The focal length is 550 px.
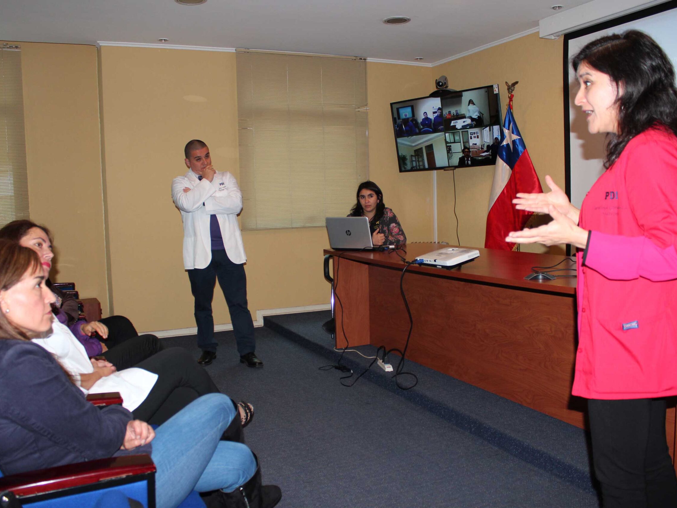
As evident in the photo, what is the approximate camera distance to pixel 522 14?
426 centimetres

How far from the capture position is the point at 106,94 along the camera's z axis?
4.74 meters

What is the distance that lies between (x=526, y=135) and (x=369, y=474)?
3.50m

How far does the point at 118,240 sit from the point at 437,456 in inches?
140

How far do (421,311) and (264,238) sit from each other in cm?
233

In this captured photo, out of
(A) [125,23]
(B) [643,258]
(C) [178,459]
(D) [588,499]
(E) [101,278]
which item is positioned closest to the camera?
(B) [643,258]

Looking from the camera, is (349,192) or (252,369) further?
(349,192)

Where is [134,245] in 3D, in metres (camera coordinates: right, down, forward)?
(-1.84, -0.07, 4.94)

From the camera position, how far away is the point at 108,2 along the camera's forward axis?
3795 millimetres

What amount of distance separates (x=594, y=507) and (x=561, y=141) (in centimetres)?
320

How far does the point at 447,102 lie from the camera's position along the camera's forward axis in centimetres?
513

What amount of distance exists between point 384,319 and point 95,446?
275 centimetres

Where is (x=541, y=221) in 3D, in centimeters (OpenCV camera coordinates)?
(172, -28, 463)

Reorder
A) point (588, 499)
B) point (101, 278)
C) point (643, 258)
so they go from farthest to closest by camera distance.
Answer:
1. point (101, 278)
2. point (588, 499)
3. point (643, 258)

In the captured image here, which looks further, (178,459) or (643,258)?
(178,459)

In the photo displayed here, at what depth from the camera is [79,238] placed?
495 cm

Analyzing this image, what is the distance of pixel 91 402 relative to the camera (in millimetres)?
1591

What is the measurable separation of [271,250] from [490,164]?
7.38ft

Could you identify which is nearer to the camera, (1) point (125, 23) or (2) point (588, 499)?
(2) point (588, 499)

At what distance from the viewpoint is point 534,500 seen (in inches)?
82.7

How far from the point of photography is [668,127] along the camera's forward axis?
1.25 meters

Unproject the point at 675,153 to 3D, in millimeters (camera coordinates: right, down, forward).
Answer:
(745, -221, 1207)

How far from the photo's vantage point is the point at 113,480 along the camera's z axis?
1.22m
